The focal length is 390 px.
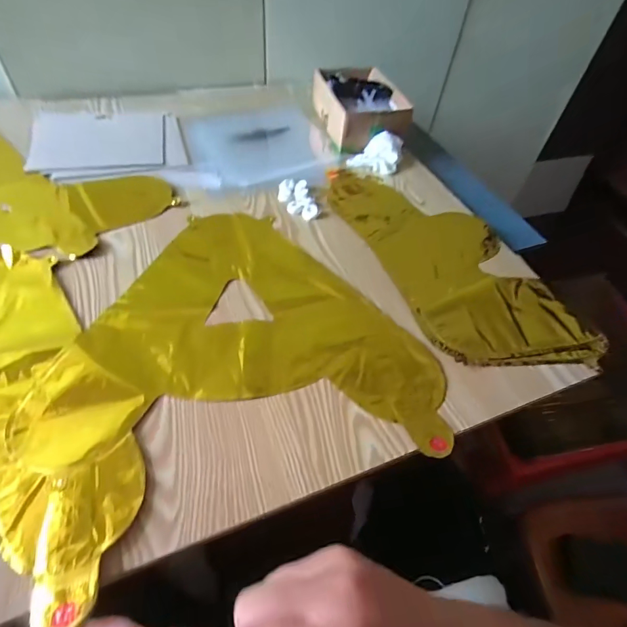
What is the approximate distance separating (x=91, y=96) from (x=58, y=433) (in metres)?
0.702

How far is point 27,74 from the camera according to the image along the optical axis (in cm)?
71.9

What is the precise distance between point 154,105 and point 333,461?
722 millimetres

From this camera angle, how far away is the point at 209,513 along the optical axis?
0.314m

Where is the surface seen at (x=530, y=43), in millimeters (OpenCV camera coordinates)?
(685, -852, 1237)

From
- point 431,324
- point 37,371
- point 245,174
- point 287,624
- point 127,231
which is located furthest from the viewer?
point 245,174

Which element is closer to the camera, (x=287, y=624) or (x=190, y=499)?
(x=287, y=624)

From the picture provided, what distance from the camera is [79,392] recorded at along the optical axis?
36.8 cm

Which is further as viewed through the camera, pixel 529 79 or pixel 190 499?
pixel 529 79

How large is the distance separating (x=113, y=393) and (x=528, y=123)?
1.501 metres

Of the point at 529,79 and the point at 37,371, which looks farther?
the point at 529,79

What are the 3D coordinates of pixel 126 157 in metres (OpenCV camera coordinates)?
(-0.302, -0.253, 0.639)

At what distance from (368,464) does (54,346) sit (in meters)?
0.331

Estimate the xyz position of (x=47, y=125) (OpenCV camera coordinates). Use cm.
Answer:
(-45.1, -31.9, 67.2)

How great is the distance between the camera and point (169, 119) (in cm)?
71.3

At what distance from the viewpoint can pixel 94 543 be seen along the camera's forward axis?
0.288m

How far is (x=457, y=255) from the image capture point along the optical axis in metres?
0.534

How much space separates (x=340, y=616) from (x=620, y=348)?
1.033 metres

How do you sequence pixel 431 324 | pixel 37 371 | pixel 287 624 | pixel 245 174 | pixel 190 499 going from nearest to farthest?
pixel 287 624 < pixel 190 499 < pixel 37 371 < pixel 431 324 < pixel 245 174

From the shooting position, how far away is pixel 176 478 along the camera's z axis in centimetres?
32.9

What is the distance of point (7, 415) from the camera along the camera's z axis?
35.1cm

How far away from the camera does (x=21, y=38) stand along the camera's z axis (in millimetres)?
690

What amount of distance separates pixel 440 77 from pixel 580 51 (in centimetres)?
51.5
